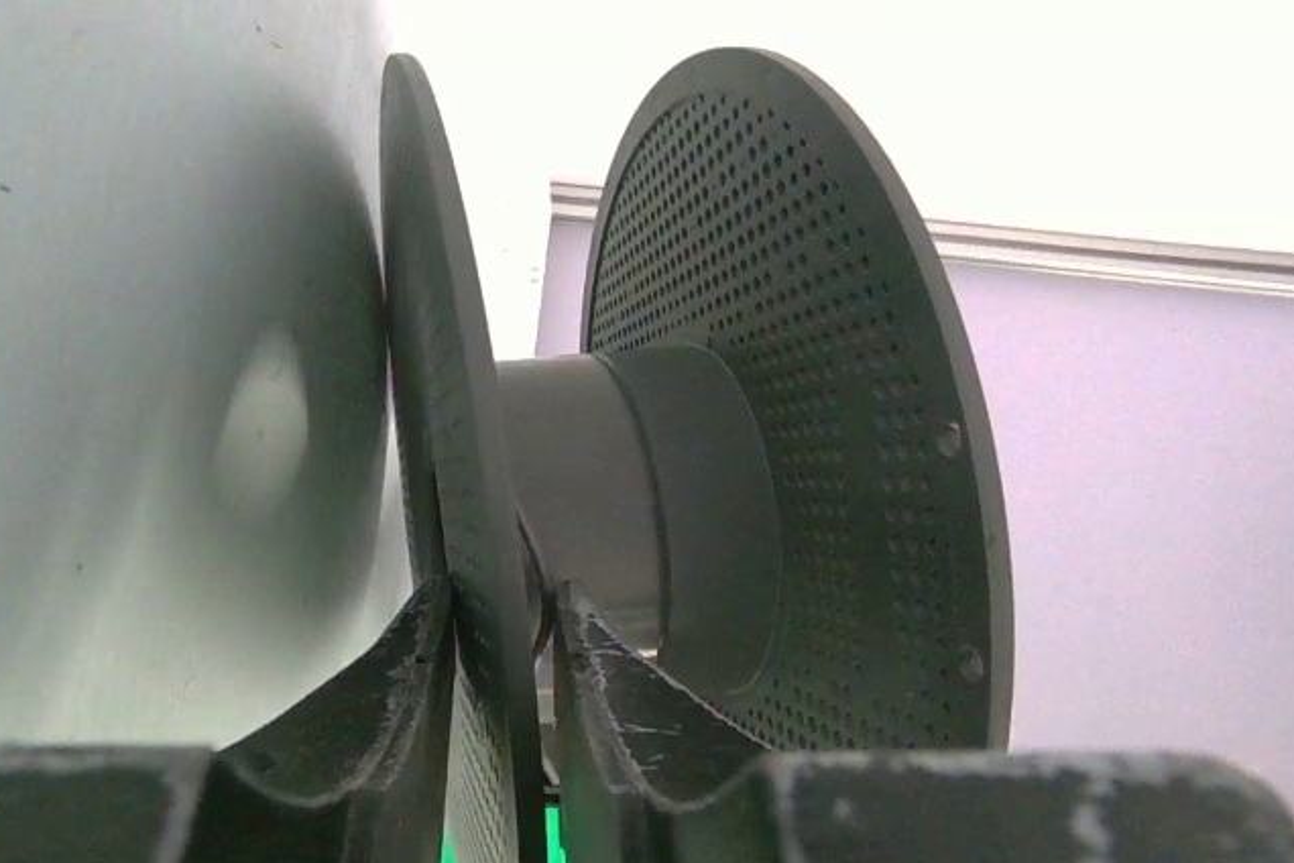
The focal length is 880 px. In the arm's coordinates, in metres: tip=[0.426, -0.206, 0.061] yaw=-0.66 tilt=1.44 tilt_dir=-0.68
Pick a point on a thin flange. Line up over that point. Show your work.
Thin flange: at (458, 497)
Spot straight below the gripper: (507, 601)
Error right in the picture ≈ 0.005 m (measured in the arm's xy plane; from this camera angle, the point appears left of the landing spot)
Error up in the picture ≈ 0.021 m
Picture right, in the arm's axes = (cos(yaw), sin(yaw)) = (cos(-0.66), sin(-0.66)) = (0.790, -0.613)
Picture up, in the arm's axes = (-sin(yaw), cos(yaw)) = (0.613, 0.790)
Move = error right × picture right + error up × picture up = 0.005 × (0.790, -0.613) + 0.021 × (0.613, 0.790) = (0.017, 0.014) m
Target = tip + move = (0.426, -0.206) + (0.017, 0.014) = (0.443, -0.192) m
Distance to move = √(0.017² + 0.014²) = 0.022 m
Lined up before moving (within 0.02 m)? 0.022 ≥ 0.02, so no
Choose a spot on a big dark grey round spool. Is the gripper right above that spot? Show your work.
Big dark grey round spool: at (766, 259)
Spot straight below the gripper: (507, 601)
Error right in the picture ≈ 0.079 m
Error up in the picture ≈ 0.018 m
Picture right, in the arm's axes = (cos(yaw), sin(yaw)) = (cos(-0.66), sin(-0.66)) = (0.790, -0.613)
Picture up, in the arm's axes = (-sin(yaw), cos(yaw)) = (0.613, 0.790)
Move = error right × picture right + error up × picture up = 0.079 × (0.790, -0.613) + 0.018 × (0.613, 0.790) = (0.073, -0.034) m
Target = tip + move = (0.426, -0.206) + (0.073, -0.034) = (0.499, -0.240) m
Distance to move = √(0.073² + (-0.034)²) = 0.081 m
Lined up (within 0.02 m)? 0.081 ≥ 0.02, so no
